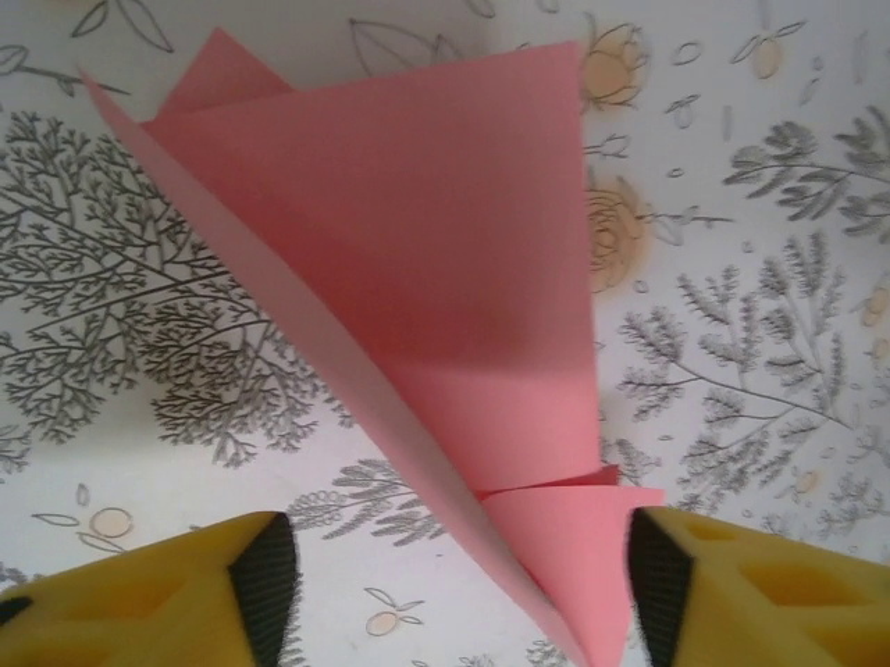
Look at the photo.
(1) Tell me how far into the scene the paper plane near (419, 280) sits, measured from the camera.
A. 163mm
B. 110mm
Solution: B.
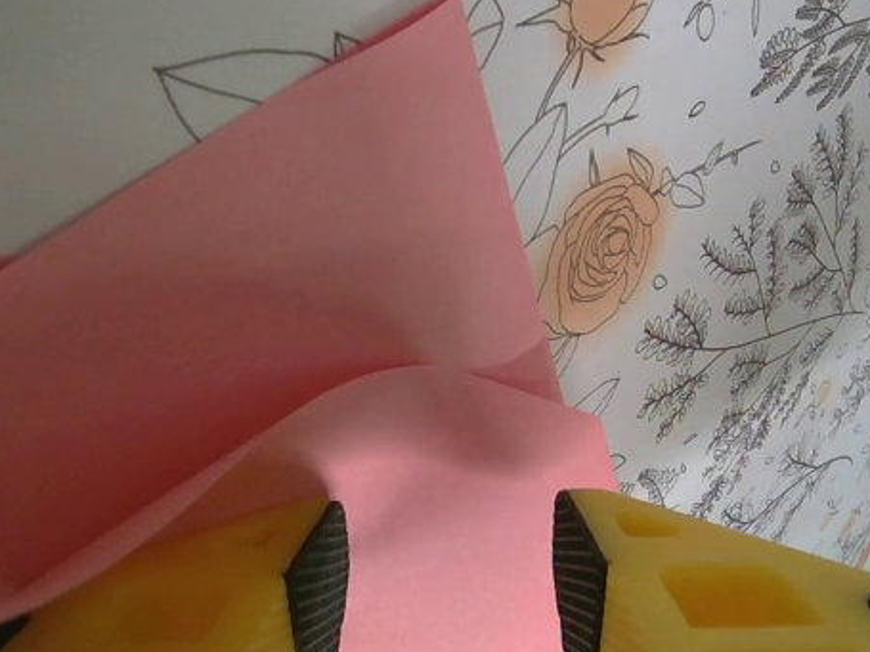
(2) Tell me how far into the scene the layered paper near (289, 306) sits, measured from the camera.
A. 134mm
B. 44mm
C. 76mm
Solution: C.
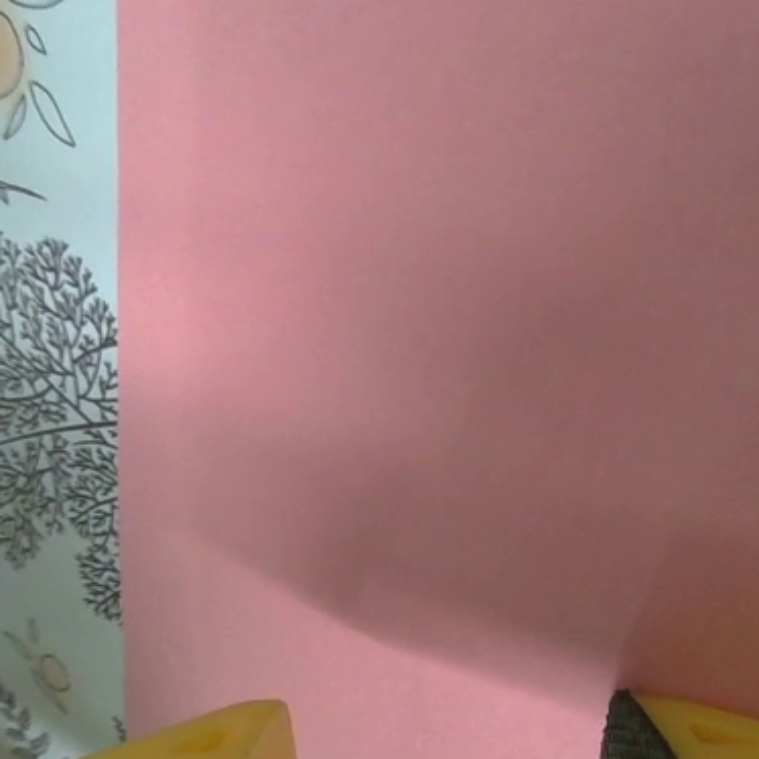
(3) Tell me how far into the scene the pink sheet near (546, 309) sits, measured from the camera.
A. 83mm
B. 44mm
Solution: A.
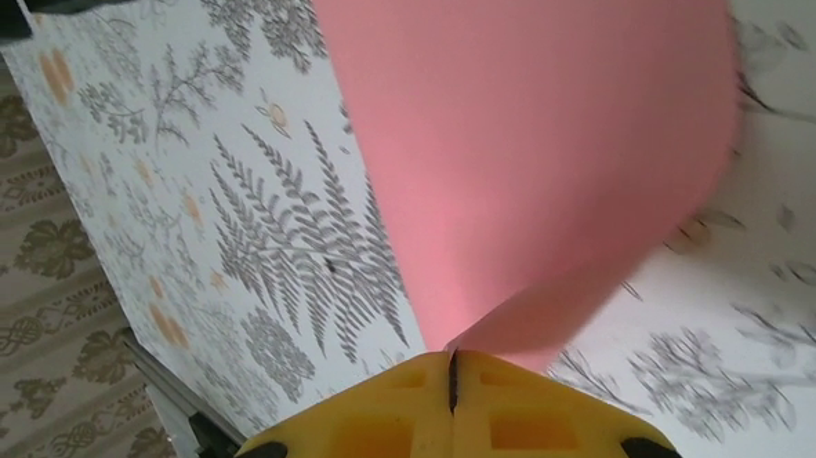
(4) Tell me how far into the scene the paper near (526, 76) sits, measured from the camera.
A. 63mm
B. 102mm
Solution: B.
